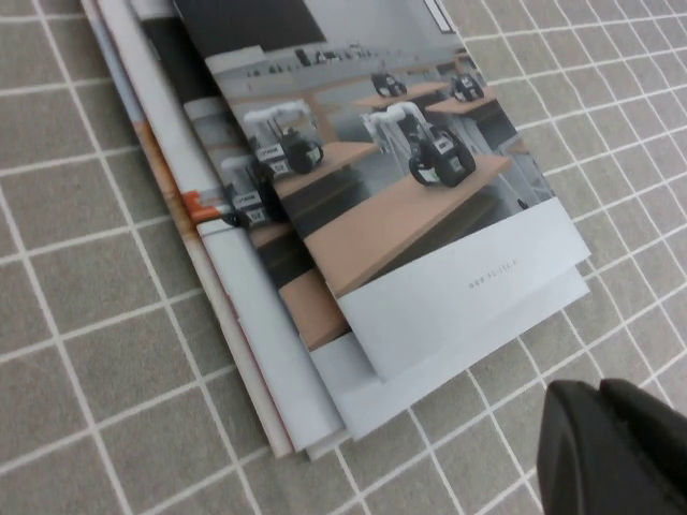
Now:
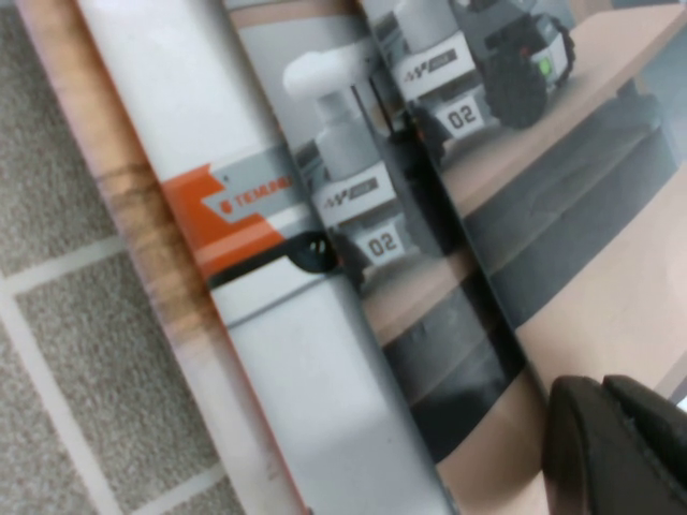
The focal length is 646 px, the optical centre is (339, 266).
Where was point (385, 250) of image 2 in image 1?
[257, 217]
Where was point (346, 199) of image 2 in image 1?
[242, 200]
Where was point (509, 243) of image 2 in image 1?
[307, 221]
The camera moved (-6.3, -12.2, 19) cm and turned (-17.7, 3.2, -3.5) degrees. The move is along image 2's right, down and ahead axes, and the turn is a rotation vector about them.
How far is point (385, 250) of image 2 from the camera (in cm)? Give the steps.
Match in image 1: (257, 217)
Lens distortion: small
With the camera's turn undone = (257, 217) rotated by (17.7, -3.2, 3.5) degrees = (222, -4)
Shift in y = -4 − 250 = -254 px
Pixels from centre = -4 − 266 = -270 px
Depth = (focal length × move down − pixels from centre × move ahead) ÷ shift = (646 × (-12.2) − (-270) × 19) ÷ (-254) = (-7881.2 − (-5130)) ÷ (-254) = -2751.2 ÷ (-254) = 10.8 cm
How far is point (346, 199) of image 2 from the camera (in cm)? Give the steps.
Match in image 1: (242, 200)
Lens distortion: small
With the camera's turn undone = (242, 200) rotated by (17.7, -3.2, 3.5) degrees = (206, -25)
Shift in y = -25 − 199 = -224 px
Pixels from centre = -25 − 266 = -291 px
Depth = (focal length × move down − pixels from centre × move ahead) ÷ shift = (646 × (-12.2) − (-291) × 19) ÷ (-224) = (-7881.2 − (-5529)) ÷ (-224) = -2352.2 ÷ (-224) = 10.5 cm
